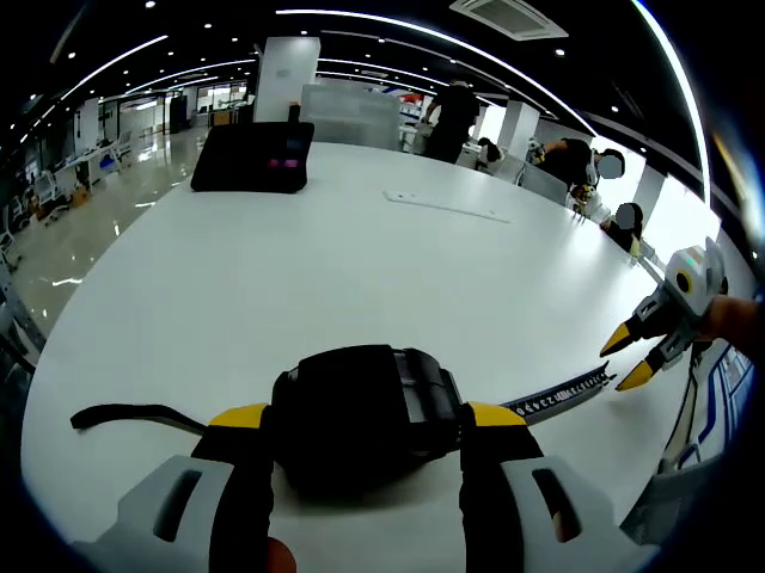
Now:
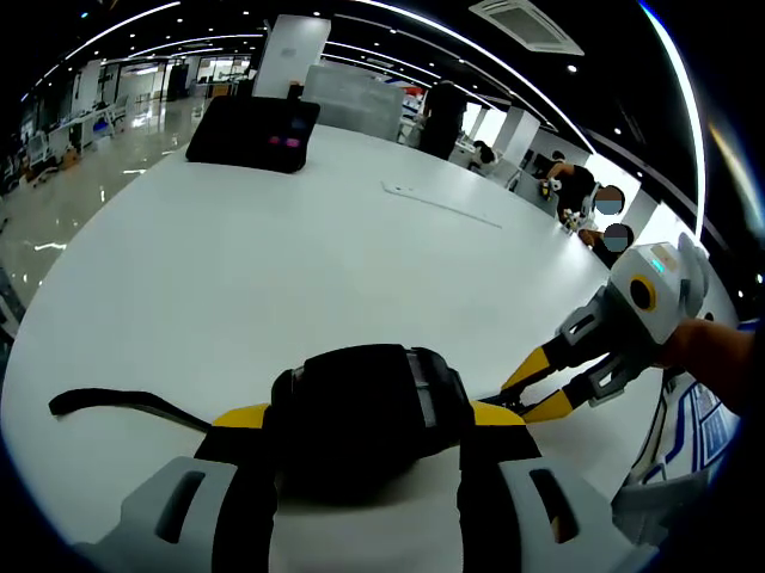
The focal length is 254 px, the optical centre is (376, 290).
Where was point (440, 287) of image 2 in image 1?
[448, 287]
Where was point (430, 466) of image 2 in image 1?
[441, 468]
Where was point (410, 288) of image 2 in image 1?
[417, 292]
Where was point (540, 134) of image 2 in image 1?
[542, 124]
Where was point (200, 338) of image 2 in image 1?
[212, 354]
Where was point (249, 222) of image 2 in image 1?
[255, 243]
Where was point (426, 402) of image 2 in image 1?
[411, 399]
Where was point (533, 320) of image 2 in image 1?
[548, 312]
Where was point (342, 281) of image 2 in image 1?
[348, 291]
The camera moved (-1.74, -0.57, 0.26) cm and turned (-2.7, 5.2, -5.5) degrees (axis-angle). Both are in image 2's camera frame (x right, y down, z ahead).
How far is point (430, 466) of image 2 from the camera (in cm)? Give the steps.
Same point in image 1: (441, 468)
Lens distortion: too large to triangulate
Estimated depth: about 13.9 cm
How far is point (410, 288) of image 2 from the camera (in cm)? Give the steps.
Same point in image 1: (417, 292)
Lens distortion: small
With the camera's turn undone = (417, 292) rotated by (2.7, -5.2, 5.5) degrees = (394, 283)
Parallax in x = 394 - 410 = -16 px
Pixels from centre = 394 - 376 = 18 px
Depth = (focal length * move right - pixels from centre * move ahead) / parallax = (254 * (-1.74) - 18 * 0.26) / (-16) = (-441.96 - 4.68) / (-16) = -446.64 / (-16) = 27.9 cm
